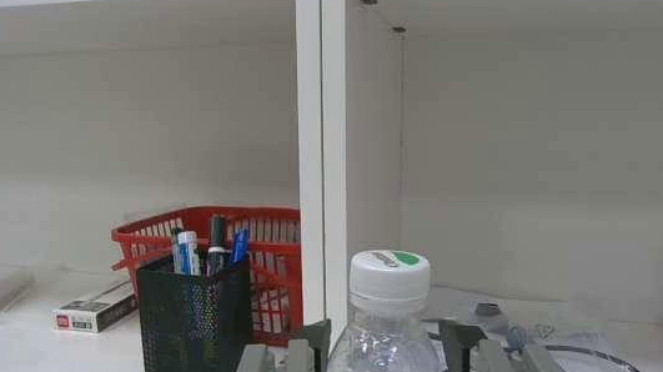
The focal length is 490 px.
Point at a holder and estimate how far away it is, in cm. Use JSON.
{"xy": [195, 326], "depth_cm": 40.3}
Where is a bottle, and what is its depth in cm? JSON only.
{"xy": [388, 328], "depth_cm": 20.1}
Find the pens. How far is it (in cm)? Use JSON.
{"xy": [217, 237], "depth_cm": 45.9}
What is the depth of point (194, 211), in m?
0.65
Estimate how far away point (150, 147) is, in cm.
68.1
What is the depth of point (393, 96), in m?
0.54
